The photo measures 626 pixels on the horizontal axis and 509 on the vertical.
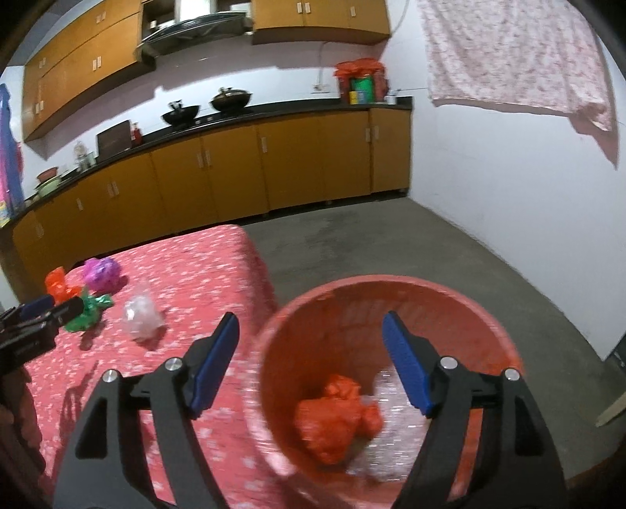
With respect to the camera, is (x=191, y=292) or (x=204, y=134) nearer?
(x=191, y=292)

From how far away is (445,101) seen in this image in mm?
1129

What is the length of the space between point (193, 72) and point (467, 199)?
2307 mm

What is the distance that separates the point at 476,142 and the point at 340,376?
1415 millimetres

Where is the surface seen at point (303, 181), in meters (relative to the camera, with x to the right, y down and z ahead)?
(-0.054, -0.517, 1.635)

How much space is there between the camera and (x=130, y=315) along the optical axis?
0.21 meters

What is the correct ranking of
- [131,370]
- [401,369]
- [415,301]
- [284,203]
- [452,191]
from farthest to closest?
[284,203], [452,191], [415,301], [131,370], [401,369]

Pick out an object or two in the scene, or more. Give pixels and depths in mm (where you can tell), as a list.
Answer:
- clear bag [385, 438]
- red bag [336, 423]: 205 mm
- orange basket [391, 289]: 300 mm
- pink cloth [516, 58]

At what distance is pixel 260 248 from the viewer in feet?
4.63

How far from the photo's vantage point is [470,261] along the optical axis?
1.09m

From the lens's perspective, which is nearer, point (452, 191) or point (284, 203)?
point (452, 191)

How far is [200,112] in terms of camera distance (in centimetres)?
161.2

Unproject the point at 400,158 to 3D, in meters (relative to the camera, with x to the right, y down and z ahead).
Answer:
(0.699, -0.762, 1.693)

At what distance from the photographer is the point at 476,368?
0.22m

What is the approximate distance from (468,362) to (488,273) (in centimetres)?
103.3

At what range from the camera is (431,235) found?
136.3cm

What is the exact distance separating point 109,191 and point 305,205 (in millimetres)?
1541

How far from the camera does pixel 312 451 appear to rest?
0.571 ft
